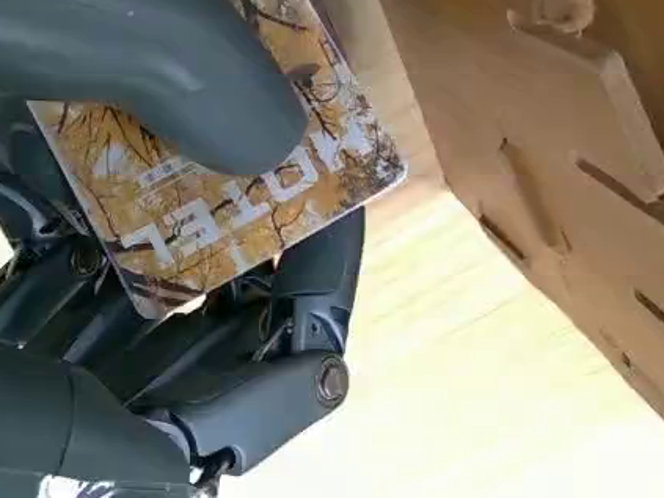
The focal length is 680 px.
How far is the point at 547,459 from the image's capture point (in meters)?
0.303

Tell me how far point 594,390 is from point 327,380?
0.195 meters

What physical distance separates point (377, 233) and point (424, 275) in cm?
2.6

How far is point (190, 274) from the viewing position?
0.120 metres

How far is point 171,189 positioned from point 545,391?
0.207m

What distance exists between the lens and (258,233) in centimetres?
12.1

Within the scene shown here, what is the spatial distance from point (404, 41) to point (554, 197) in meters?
0.068

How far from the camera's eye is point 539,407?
0.283m

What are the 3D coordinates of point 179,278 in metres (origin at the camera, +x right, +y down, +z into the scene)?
(-0.027, 0.005, 0.120)

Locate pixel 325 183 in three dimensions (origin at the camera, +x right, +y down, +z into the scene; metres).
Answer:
(-0.001, -0.012, 0.123)

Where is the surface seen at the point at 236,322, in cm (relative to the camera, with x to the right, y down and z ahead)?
(-1.9, 1.4, 13.4)

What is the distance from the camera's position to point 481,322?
248 mm

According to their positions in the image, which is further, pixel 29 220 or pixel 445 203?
pixel 445 203

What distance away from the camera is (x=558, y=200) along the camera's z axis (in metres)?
0.132

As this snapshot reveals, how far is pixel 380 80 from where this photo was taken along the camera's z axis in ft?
0.634

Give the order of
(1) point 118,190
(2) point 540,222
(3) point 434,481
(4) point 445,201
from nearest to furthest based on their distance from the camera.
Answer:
(1) point 118,190
(2) point 540,222
(4) point 445,201
(3) point 434,481

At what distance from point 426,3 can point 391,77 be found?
46 mm

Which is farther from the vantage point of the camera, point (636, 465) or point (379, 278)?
point (636, 465)

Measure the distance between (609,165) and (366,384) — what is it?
0.156 m

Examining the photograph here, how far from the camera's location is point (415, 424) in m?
0.266

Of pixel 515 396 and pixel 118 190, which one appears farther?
pixel 515 396

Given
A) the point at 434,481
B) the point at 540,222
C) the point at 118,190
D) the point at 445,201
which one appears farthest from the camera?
the point at 434,481

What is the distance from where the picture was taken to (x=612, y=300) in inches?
5.21
